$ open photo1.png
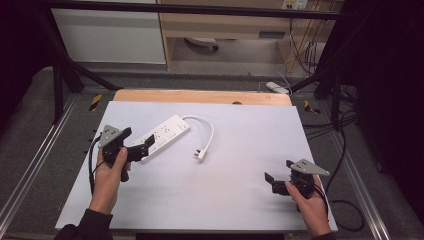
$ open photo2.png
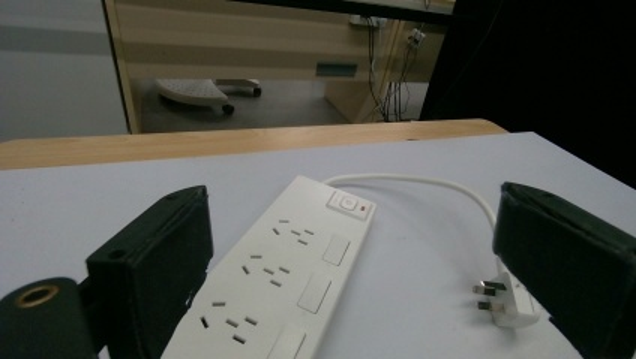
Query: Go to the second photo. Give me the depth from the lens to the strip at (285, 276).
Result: 22.7 centimetres
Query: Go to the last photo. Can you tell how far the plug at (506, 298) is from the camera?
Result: 24.1 centimetres
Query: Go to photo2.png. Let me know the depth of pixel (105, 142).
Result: 40.0 centimetres
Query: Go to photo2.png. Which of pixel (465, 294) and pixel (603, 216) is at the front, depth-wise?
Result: Pixel (465, 294)
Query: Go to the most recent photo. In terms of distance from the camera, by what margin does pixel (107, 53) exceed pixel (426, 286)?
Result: 92.3 centimetres
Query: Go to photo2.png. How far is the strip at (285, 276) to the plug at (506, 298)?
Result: 16.5 centimetres
